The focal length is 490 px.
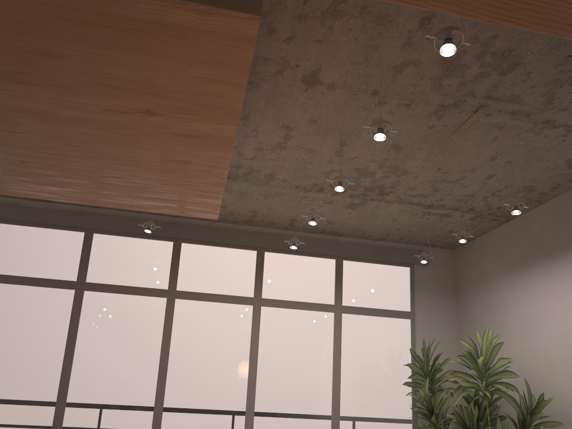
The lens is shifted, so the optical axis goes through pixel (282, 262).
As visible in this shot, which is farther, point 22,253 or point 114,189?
point 22,253

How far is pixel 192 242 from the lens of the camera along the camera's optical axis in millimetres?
5991

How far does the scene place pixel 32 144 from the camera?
273 cm

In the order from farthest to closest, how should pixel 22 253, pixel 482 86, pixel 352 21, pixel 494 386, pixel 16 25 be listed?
1. pixel 22 253
2. pixel 494 386
3. pixel 482 86
4. pixel 352 21
5. pixel 16 25

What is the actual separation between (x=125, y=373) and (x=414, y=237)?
3850 mm

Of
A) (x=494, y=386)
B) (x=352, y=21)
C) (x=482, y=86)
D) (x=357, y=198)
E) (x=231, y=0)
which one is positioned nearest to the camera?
(x=231, y=0)

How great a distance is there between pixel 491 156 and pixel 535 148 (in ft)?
1.08

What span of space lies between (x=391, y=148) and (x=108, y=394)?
154 inches

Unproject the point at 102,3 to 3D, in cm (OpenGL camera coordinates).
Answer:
(-62, 89, -170)

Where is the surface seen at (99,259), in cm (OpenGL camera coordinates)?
(-213, 3, -573)

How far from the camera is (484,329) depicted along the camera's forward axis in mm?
5840

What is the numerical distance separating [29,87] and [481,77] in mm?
2637

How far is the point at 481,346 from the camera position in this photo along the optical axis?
4.73 meters

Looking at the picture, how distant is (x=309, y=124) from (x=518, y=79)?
1.46 metres

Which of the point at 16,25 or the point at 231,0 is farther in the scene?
the point at 16,25

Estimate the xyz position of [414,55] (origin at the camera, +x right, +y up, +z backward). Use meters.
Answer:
(0.81, 1.26, -3.01)

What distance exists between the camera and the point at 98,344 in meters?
5.50

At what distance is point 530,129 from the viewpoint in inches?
147

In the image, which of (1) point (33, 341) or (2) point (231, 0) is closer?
(2) point (231, 0)

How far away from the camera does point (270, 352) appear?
5.85 meters

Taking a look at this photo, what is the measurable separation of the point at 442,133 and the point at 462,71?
76 cm

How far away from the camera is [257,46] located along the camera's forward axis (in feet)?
9.85

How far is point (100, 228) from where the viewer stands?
5.78 meters
